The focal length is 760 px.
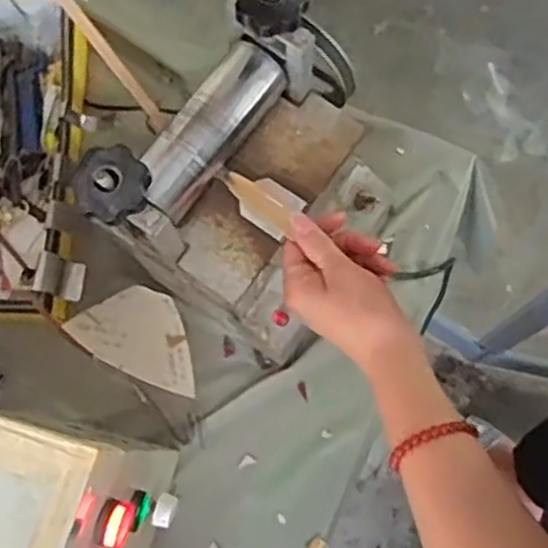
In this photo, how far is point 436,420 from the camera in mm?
455

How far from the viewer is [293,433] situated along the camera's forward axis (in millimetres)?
690

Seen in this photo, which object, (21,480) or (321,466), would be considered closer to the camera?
(21,480)

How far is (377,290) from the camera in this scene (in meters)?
0.494

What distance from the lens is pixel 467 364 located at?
4.336 ft

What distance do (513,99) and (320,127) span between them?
97.9 centimetres

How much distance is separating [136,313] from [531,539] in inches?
16.47

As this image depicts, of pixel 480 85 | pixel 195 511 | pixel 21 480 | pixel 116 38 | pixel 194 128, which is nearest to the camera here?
pixel 21 480

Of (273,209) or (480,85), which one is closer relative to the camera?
(273,209)

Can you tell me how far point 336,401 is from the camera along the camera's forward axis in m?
0.695

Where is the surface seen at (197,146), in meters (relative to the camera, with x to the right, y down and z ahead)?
(-0.051, -0.086, 0.505)

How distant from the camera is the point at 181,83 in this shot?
76.8 centimetres

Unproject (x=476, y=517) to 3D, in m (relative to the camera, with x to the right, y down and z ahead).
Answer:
(0.109, 0.131, 0.412)

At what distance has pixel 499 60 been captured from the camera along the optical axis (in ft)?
4.616

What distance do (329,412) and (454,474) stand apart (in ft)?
0.899

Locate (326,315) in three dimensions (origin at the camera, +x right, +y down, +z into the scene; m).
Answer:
(0.034, 0.027, 0.494)

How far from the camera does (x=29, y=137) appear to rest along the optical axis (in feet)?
2.364

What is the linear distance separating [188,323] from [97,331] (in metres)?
0.086

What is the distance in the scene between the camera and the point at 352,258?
530mm

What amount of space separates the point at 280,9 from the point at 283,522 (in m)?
0.434

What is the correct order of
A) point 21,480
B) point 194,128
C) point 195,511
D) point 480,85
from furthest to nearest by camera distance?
point 480,85, point 195,511, point 194,128, point 21,480

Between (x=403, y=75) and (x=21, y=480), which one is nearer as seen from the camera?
(x=21, y=480)

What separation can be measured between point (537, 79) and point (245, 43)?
104.1cm
